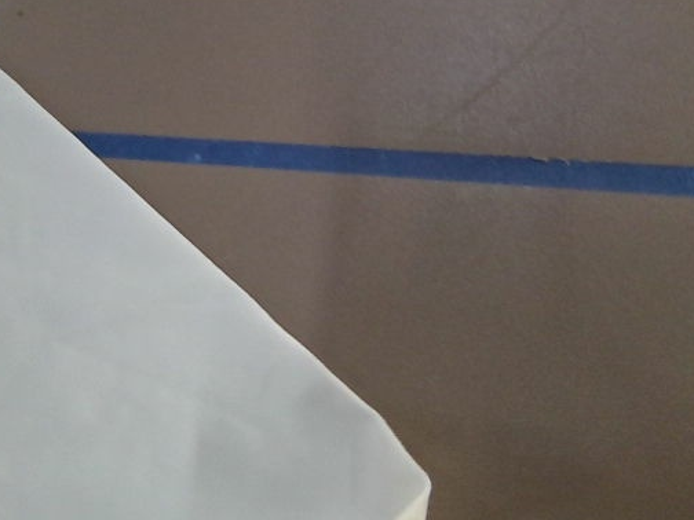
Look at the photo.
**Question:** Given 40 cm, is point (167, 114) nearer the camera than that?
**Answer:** Yes.

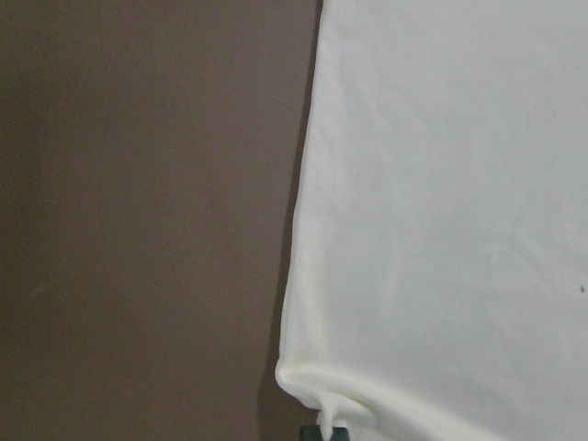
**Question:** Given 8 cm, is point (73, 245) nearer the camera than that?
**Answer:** No.

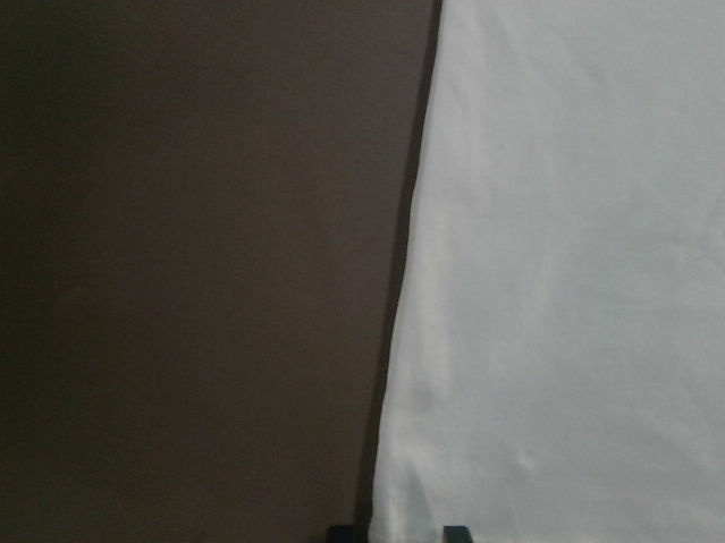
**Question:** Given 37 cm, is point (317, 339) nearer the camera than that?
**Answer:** Yes.

